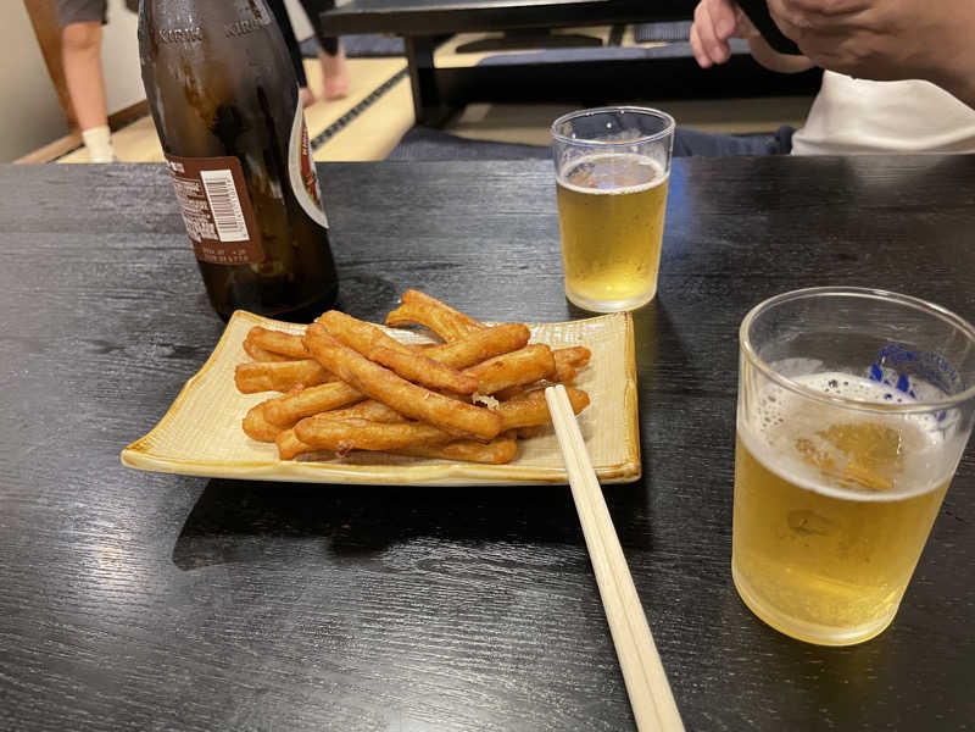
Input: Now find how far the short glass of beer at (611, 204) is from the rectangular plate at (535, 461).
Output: Best guess: 147 mm.
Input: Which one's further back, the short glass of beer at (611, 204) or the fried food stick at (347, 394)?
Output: The short glass of beer is more distant.
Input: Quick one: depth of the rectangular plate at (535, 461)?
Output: That's 386 mm.
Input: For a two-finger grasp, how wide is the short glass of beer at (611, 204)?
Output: I'd estimate 48 mm.
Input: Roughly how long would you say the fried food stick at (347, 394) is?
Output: 101 mm, roughly.
